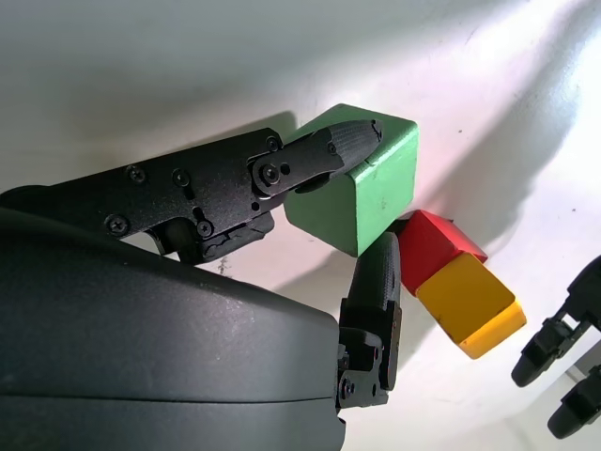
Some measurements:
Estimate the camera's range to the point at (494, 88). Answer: 9.4 inches.
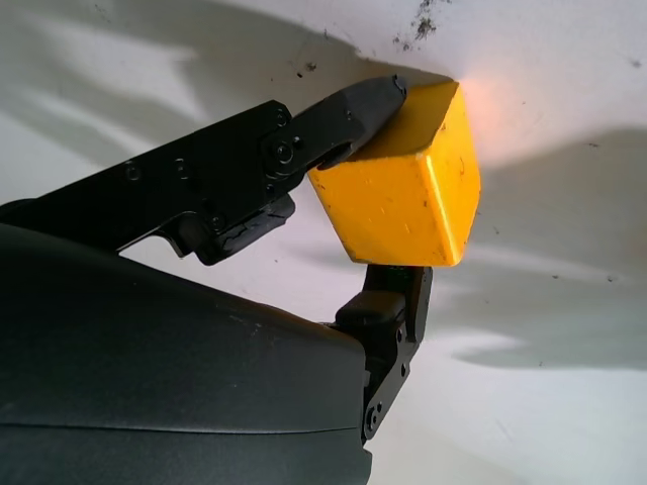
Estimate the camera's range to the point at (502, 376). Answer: 14.4 inches.
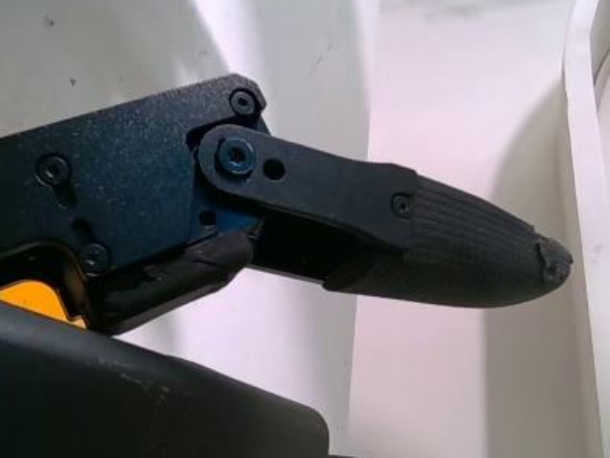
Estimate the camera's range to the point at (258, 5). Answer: 19.2 inches.
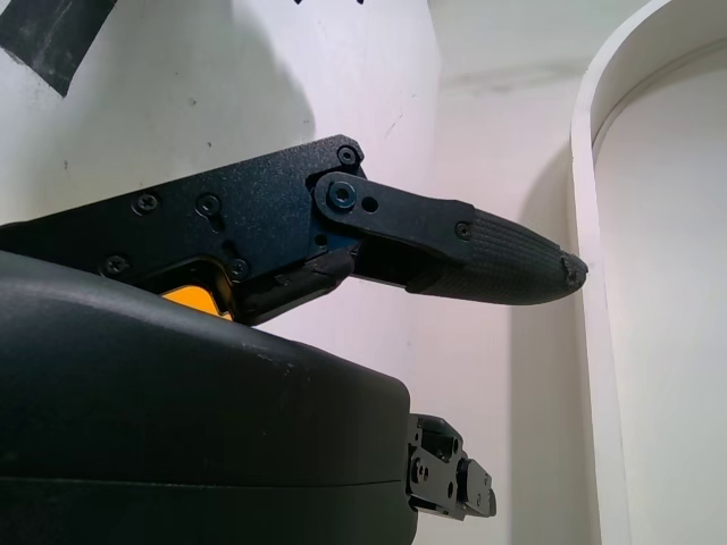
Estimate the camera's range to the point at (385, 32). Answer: 23.4 inches.
